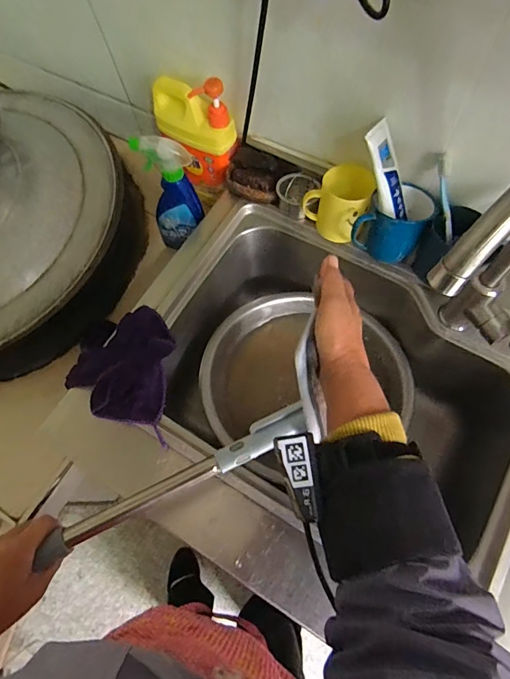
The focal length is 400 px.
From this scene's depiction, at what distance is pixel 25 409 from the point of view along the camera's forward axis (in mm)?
725

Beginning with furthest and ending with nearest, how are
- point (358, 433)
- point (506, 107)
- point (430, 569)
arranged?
point (506, 107)
point (358, 433)
point (430, 569)

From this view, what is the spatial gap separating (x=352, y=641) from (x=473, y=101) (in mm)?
566

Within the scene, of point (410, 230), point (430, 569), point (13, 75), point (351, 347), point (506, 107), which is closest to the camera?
point (430, 569)

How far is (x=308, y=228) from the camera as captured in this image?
0.697 m

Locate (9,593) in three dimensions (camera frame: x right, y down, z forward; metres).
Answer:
(-0.241, 0.250, 0.397)

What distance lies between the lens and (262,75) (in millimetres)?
590

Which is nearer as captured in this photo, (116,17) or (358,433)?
(358,433)

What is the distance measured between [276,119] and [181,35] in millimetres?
191

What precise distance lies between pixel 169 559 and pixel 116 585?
0.187m

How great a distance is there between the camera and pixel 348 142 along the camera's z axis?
0.601m

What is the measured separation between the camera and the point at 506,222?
27.2cm

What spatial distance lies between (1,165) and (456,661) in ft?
2.958

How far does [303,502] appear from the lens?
0.325m

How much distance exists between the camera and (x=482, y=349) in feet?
1.964

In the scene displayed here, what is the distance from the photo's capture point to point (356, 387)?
1.140 ft

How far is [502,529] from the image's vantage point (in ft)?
1.680

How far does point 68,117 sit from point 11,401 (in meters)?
0.558

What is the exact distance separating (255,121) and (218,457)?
0.536 m

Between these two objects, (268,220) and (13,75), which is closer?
(268,220)

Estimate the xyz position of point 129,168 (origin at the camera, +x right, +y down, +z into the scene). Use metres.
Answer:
(-0.282, -0.386, 0.913)

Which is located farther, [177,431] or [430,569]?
[177,431]

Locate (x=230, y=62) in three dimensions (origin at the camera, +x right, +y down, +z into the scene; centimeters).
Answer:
(-3.7, -41.8, 61.0)
